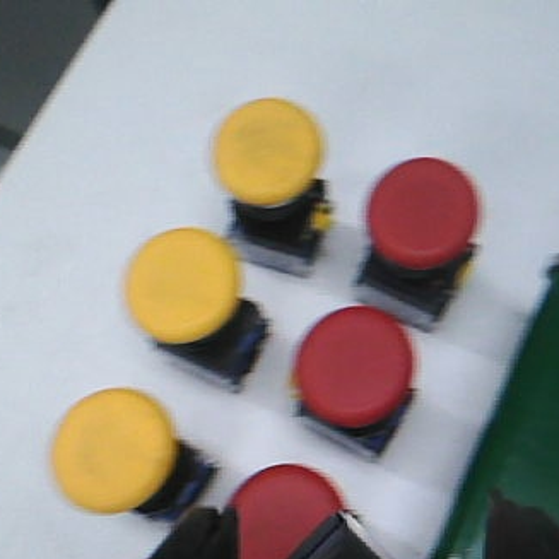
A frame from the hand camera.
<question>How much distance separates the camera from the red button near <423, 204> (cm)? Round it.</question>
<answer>27</answer>
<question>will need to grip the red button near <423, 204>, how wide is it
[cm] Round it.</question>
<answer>4</answer>
